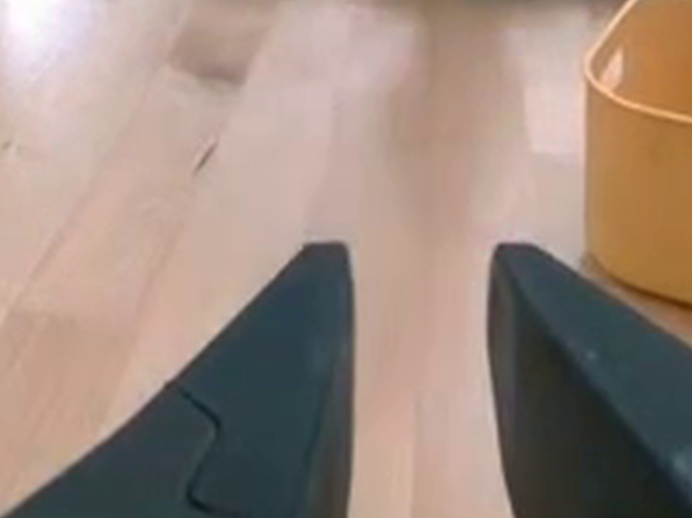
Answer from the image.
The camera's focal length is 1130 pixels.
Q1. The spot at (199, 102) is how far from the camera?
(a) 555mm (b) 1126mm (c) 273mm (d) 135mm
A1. (a)

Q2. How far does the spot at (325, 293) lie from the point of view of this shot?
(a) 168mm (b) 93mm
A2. (b)

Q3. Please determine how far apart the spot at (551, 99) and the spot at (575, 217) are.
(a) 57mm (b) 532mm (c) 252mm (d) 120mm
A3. (d)

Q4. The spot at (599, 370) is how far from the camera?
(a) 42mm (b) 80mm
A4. (b)

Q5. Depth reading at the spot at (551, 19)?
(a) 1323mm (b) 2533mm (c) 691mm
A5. (c)

